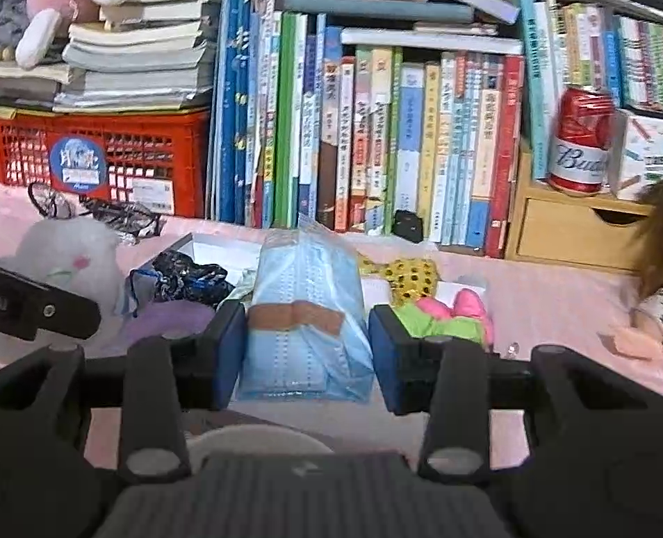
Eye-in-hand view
The surface at column 328, row 3 lies at roughly 20.5 inches from the camera.
The camera sees the surface at column 516, row 75 at a depth of 19.3 inches.
From the lens, the surface at column 604, row 116 is about 18.7 inches away.
In camera coordinates, the surface at column 285, row 95 has a depth of 22.6 inches.
